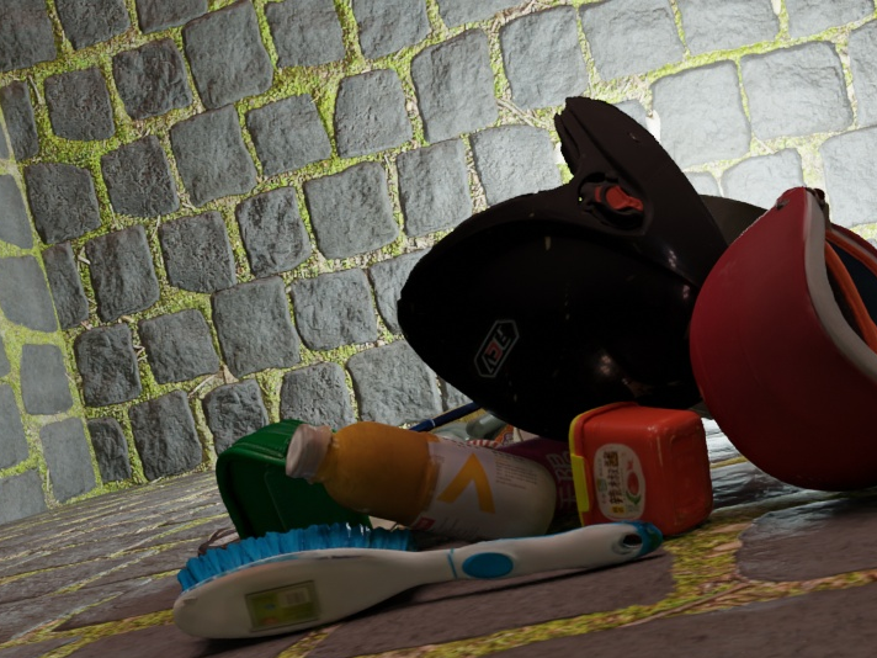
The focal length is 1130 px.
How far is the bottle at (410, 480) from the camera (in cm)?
79.2
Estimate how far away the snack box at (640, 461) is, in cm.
77.3
